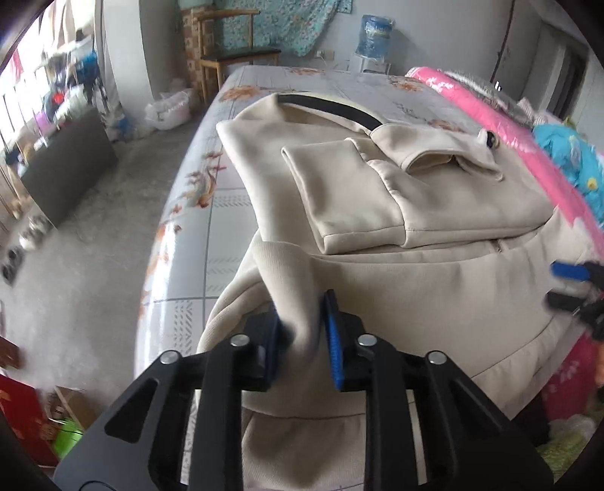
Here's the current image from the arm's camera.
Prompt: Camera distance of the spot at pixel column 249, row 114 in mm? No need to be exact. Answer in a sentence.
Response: The image puts the spot at pixel column 249, row 114 at a depth of 230 mm.

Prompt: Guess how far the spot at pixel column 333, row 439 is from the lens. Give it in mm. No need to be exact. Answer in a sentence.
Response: The spot at pixel column 333, row 439 is at a depth of 85 mm.

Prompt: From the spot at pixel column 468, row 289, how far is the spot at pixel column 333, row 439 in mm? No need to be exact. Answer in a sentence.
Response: The real-world distance between the spot at pixel column 468, row 289 and the spot at pixel column 333, row 439 is approximately 134 mm.

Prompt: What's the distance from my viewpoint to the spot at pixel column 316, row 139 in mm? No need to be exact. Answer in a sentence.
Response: The spot at pixel column 316, row 139 lies at roughly 222 mm from the camera.

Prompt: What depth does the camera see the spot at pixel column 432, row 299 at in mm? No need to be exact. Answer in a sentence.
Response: Looking through the camera, the spot at pixel column 432, row 299 is about 132 mm away.

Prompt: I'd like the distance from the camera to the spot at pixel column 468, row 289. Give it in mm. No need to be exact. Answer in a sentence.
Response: The camera is separated from the spot at pixel column 468, row 289 by 136 mm.

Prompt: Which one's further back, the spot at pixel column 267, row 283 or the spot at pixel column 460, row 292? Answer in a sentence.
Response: Of the spot at pixel column 267, row 283 and the spot at pixel column 460, row 292, the one farther from the camera is the spot at pixel column 460, row 292.

